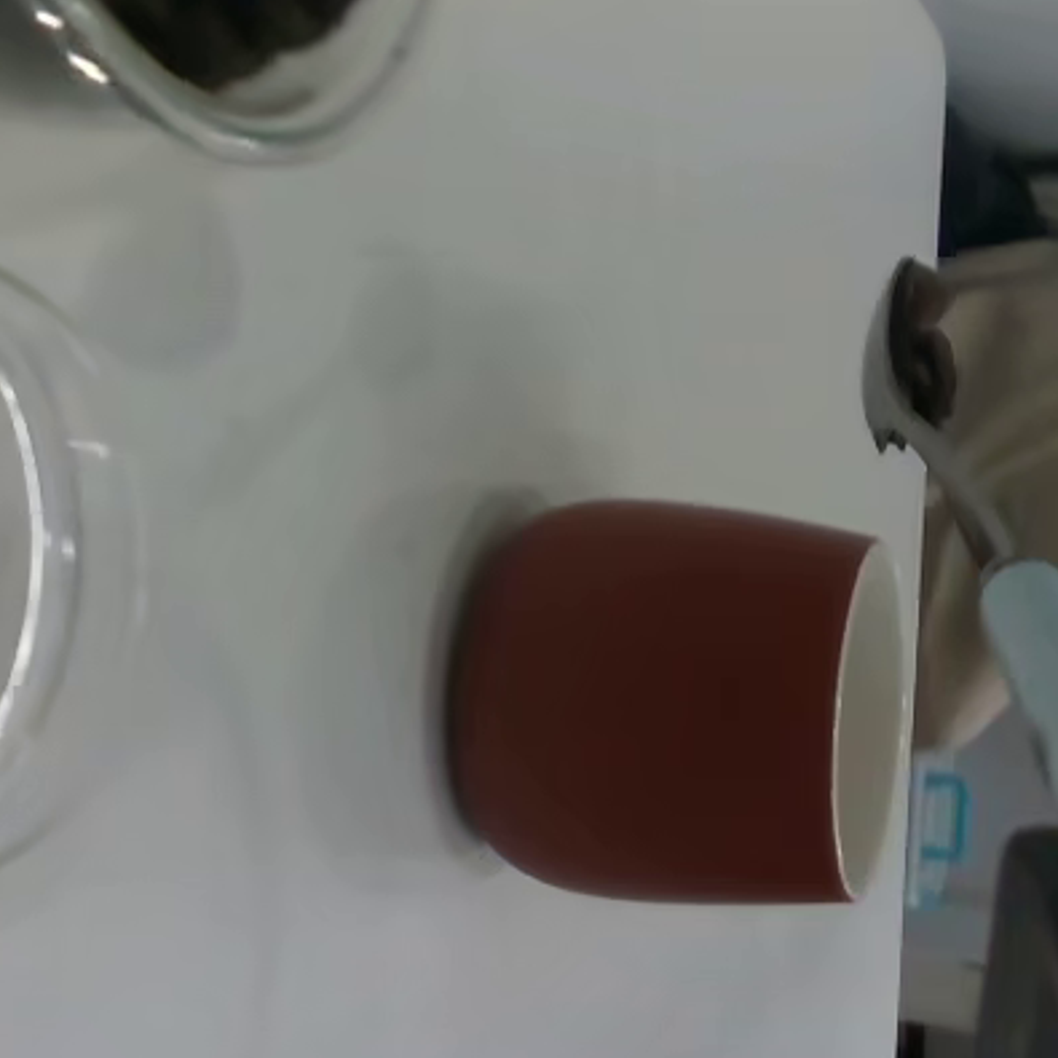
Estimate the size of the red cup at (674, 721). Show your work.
True span ≈ 8.7 cm
Opposite edges: (674, 504), (674, 901)
Apparent span = 901 - 504 = 397 px
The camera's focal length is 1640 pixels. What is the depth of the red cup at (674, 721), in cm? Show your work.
Distance = focal length × true span / apparent span = 1640 × 8.7 / 397 = 35.9 cm
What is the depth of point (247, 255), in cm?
28.3
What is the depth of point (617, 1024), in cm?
48.4
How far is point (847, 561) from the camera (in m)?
0.349
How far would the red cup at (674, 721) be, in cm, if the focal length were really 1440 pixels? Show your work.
Distance = focal length × true span / apparent span = 1440 × 8.7 / 397 = 31.6 cm
